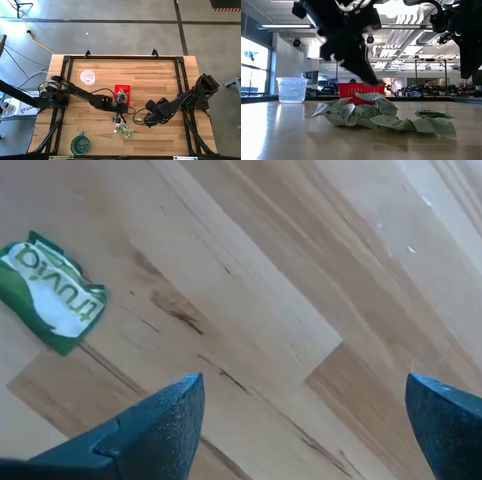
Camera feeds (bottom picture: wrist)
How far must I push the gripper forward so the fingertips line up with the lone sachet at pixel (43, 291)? 5.2 cm
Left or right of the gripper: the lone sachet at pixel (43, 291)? left
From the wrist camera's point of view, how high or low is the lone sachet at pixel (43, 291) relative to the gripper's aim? up 1.8 cm
